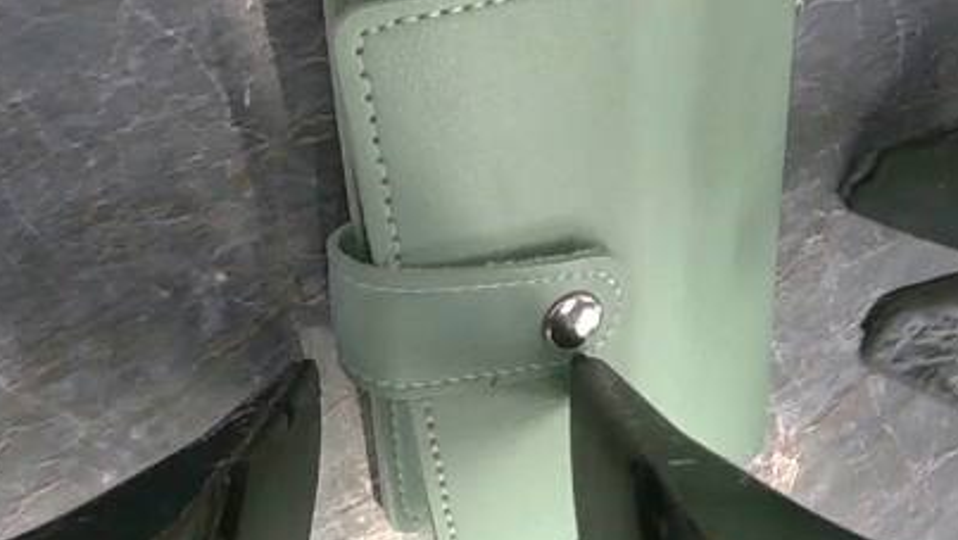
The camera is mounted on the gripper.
The vertical direction in the picture that takes the shiny metal snap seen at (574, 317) to the green card holder seen at (564, 79) is up.
To align with the gripper, the shiny metal snap must be shifted in the image frame to the left.
Horizontally, the green card holder seen at (564, 79) falls on this side of the gripper in the photo: right
